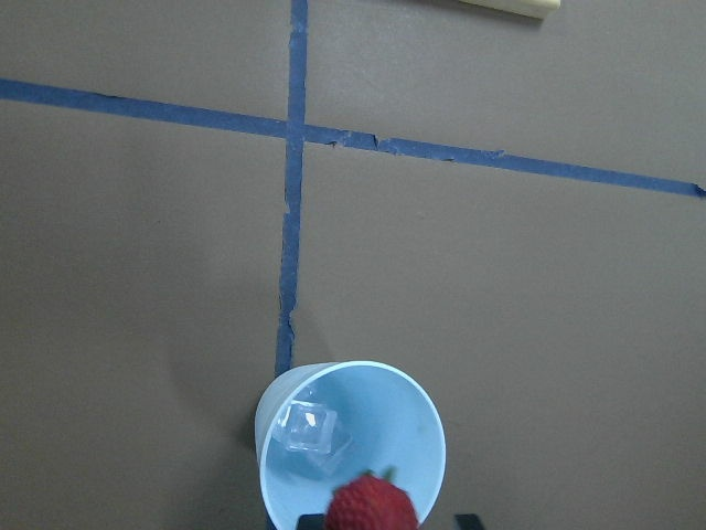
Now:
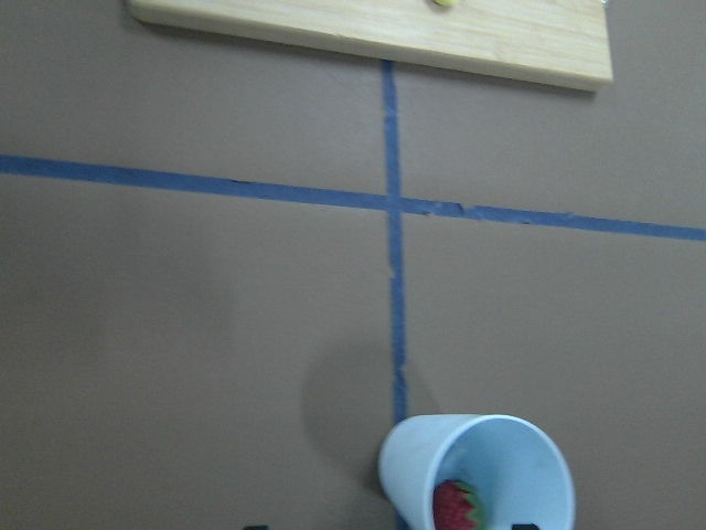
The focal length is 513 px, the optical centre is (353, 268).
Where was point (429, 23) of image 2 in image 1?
out of view
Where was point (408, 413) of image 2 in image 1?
[294, 363]
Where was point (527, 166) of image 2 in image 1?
[456, 98]
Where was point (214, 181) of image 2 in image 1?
[77, 92]
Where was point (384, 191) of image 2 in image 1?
[284, 116]
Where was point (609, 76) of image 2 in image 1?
[555, 1]
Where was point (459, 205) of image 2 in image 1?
[373, 137]
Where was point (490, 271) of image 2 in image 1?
[403, 212]
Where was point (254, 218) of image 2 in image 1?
[123, 137]
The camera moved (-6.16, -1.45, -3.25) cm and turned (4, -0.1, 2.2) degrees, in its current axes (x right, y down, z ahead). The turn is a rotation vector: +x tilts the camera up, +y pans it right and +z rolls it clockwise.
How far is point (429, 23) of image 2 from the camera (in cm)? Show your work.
In image 1: out of view, so can't triangulate
Depth by eye ≈ 33.7 cm
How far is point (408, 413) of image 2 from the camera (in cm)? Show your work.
In image 1: (294, 363)
Lens distortion: small
Without the rotation = (294, 363) rotated by (-4, 0.1, -2.2) degrees = (298, 403)
Shift in x = 298 − 408 = -110 px
Pixels from centre = 298 − 353 = -55 px
Depth = (focal length × move right − pixels from centre × move ahead) ÷ shift = (513 × (-6.16) − (-55) × (-3.25)) ÷ (-110) = (-3160.08 − 178.75) ÷ (-110) = -3338.83 ÷ (-110) = 30.4 cm
